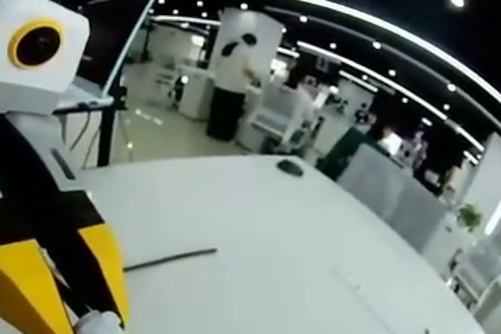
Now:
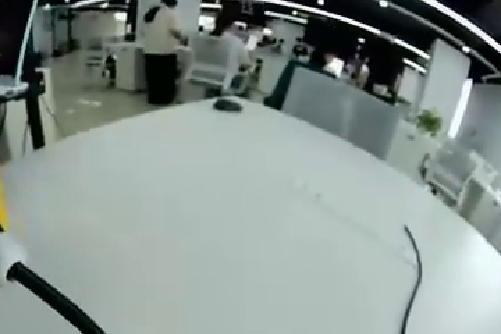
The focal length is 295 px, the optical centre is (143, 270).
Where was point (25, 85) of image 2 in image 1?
[110, 99]
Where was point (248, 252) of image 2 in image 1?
[286, 331]
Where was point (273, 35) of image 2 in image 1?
[339, 95]
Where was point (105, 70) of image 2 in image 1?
[172, 90]
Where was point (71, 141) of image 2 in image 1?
[140, 167]
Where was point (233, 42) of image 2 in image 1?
[302, 96]
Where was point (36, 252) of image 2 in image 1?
hidden
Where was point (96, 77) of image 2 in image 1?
[162, 95]
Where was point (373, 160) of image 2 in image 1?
[410, 254]
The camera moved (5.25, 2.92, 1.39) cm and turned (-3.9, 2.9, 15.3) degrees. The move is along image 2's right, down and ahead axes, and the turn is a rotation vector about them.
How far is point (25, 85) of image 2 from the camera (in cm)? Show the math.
Match in image 1: (110, 99)
Lens distortion: too large to triangulate
Estimated depth ≈ 45.6 cm
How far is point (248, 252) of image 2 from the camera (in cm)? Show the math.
Match in image 1: (286, 331)
Lens distortion: too large to triangulate
Estimated depth ≈ 36.2 cm
